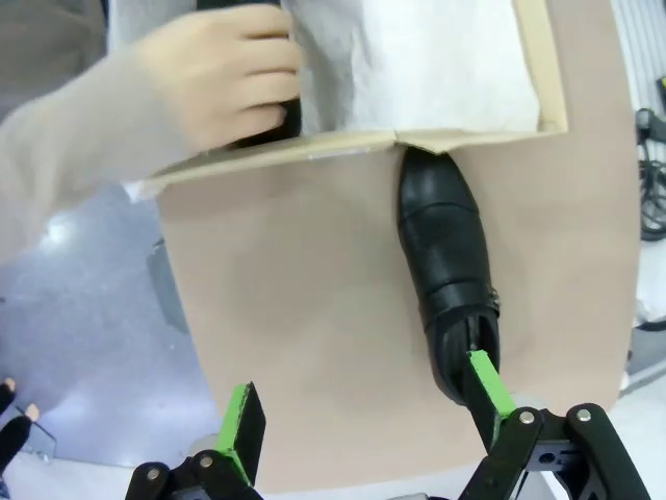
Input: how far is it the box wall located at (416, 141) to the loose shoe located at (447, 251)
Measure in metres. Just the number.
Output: 0.124
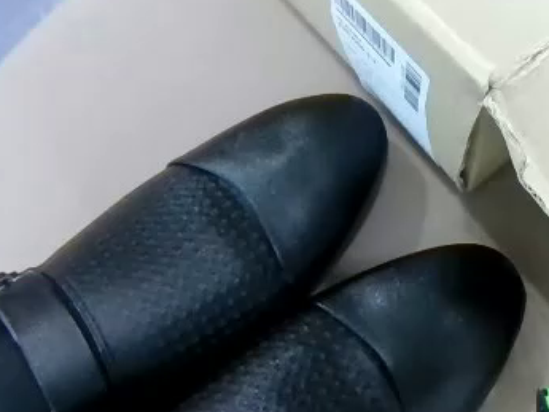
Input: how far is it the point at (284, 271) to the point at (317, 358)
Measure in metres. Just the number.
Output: 0.035
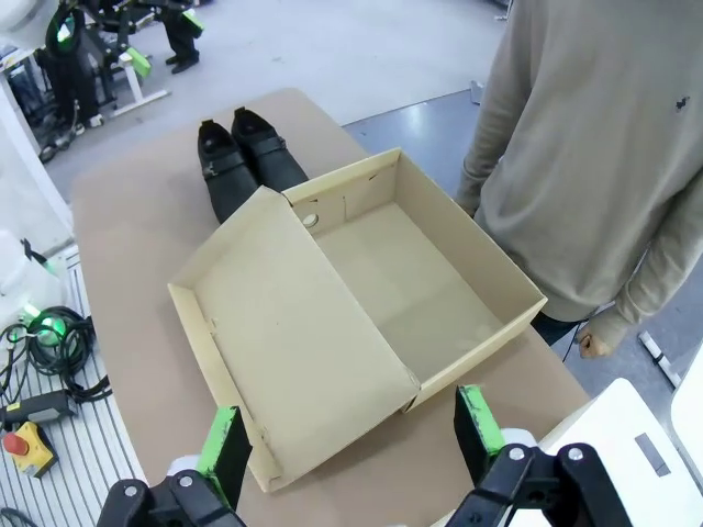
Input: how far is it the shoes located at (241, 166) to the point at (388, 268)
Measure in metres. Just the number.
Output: 0.302
